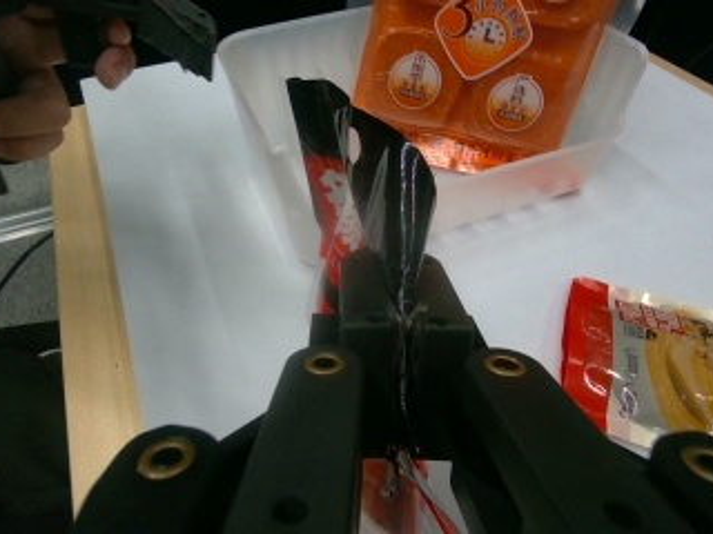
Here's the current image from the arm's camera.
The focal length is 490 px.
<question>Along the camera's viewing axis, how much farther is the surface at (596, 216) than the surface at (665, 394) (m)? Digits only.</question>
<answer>0.102</answer>
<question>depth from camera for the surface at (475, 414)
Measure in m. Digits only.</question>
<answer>0.069</answer>
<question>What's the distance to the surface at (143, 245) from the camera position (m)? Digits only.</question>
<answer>0.309</answer>
